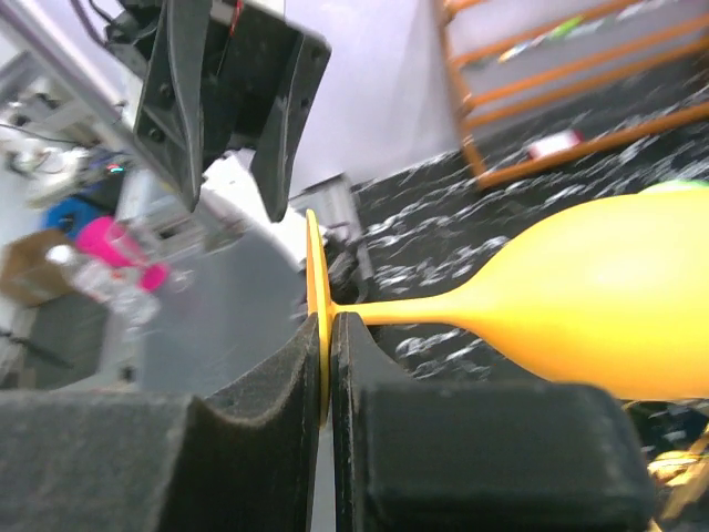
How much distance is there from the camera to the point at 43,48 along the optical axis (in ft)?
2.02

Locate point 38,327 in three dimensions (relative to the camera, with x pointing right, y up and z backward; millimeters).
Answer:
(-1655, -299, -2249)

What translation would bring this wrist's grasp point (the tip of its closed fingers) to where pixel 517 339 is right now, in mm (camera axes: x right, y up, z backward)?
(62, -6, 5)

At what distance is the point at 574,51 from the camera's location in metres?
0.73

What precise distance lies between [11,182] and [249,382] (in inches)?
114.01

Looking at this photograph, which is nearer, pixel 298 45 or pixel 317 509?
pixel 298 45

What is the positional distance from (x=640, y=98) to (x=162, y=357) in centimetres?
101.5

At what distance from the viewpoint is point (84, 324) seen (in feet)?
7.02

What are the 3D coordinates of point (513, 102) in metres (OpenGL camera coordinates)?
(0.305, 0.323, -0.835)

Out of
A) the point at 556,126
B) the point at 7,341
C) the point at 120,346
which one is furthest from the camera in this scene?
the point at 7,341

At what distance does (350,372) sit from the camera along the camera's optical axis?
0.09 m

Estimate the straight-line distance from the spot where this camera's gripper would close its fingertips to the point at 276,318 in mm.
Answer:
666

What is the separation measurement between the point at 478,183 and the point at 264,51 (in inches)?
23.54

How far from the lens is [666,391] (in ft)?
0.44

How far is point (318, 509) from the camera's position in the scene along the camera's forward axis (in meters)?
0.58

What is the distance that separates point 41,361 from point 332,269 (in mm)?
2120

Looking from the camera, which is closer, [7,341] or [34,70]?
[34,70]

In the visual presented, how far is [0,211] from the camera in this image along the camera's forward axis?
2260mm

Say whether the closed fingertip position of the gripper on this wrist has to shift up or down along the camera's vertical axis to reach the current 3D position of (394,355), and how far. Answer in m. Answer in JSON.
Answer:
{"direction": "down", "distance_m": 0.114}

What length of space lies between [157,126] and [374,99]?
2.004 feet

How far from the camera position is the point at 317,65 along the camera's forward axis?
285mm

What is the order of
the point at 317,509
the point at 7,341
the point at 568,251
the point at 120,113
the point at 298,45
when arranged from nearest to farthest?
the point at 568,251
the point at 298,45
the point at 317,509
the point at 120,113
the point at 7,341

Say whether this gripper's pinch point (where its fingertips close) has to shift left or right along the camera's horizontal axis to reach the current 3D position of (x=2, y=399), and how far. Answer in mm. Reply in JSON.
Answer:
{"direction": "left", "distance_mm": 20}

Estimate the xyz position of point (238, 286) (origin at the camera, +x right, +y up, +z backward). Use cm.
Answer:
(-23.5, -3.3, -87.7)

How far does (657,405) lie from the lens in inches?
19.87

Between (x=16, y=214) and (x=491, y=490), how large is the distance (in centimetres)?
296.2

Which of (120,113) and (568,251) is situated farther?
(120,113)
